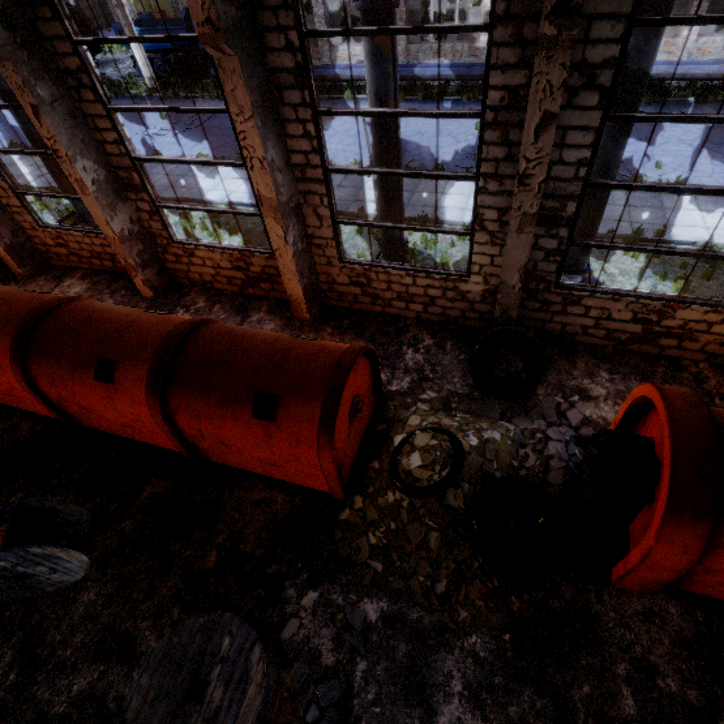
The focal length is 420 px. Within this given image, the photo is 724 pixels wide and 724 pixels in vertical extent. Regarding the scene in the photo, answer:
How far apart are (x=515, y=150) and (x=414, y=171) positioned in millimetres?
1724

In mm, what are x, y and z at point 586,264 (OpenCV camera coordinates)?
(4733, -2069, 8529)

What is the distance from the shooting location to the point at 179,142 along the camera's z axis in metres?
20.7

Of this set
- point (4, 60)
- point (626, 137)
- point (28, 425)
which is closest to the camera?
point (626, 137)

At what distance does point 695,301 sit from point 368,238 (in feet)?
28.8

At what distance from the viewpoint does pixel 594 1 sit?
487 cm

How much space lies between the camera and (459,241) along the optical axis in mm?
12485

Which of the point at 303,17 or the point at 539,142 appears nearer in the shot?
the point at 539,142

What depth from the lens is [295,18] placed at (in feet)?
20.1

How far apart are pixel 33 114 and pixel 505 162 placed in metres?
8.72

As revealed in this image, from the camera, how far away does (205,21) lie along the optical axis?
5.62 m

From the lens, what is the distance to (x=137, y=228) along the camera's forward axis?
10335 millimetres

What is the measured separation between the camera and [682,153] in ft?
48.5

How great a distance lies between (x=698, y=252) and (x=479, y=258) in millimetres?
3550

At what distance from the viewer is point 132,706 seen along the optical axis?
4985mm

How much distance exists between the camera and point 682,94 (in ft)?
60.9

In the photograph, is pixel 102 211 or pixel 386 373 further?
pixel 102 211

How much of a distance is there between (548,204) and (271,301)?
22.3ft

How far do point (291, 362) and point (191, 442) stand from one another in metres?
2.61

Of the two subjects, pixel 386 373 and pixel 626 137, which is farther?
pixel 386 373

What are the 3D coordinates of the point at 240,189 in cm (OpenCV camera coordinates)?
(-471, -677, 1646)

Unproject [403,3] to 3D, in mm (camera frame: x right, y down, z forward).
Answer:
(2143, -18142, 20664)

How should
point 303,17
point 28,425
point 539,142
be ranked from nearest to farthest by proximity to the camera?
point 539,142, point 303,17, point 28,425
